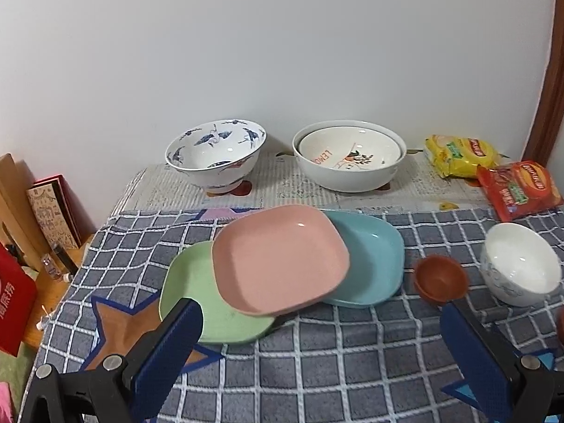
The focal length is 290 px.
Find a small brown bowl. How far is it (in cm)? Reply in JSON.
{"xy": [441, 279], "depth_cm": 32.9}
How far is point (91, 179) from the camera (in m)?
0.56
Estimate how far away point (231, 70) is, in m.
0.47
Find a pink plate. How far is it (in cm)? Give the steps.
Pixel: (278, 258)
Endpoints: (216, 280), (341, 239)
Apparent size = sqrt((341 - 216)^2 + (280 - 239)^2) = 132 px
Actual size ≈ 14.3 cm
Distance from the camera = focal length * actual size / apparent size = 290 * 14.3 / 132 = 31.4 cm
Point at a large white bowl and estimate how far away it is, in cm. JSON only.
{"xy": [214, 153], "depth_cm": 52.7}
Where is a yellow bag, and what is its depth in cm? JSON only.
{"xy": [454, 155], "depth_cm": 49.3}
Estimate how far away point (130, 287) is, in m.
0.30
